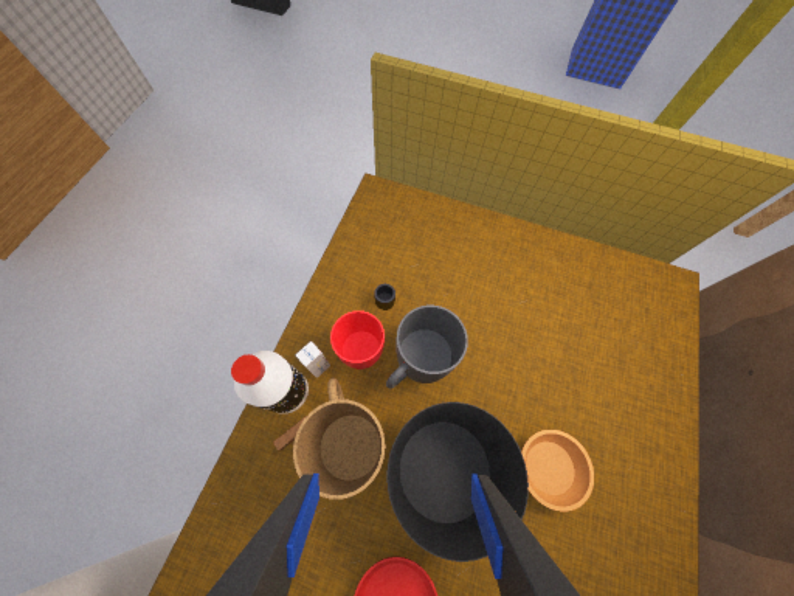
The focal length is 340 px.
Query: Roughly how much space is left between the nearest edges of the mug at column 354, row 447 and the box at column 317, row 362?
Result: 1.3 inches
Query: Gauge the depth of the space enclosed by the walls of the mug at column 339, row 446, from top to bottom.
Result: 4.5 inches
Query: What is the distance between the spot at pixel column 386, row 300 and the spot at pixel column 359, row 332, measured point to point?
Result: 2.7 inches
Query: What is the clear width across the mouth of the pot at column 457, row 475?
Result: 5.9 inches
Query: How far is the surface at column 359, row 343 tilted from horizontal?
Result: 0°
